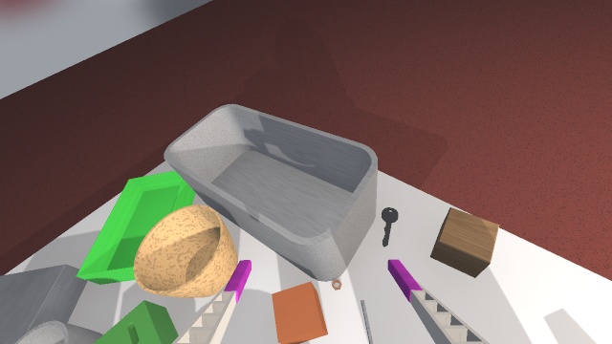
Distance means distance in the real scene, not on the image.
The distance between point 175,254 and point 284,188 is 164 mm.
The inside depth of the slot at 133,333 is 8 mm.
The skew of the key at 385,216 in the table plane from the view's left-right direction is 78 deg.
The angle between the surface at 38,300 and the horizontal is 1 deg.
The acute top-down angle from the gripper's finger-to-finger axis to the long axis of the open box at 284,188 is 36 deg.
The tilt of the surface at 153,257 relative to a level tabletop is 81 deg.
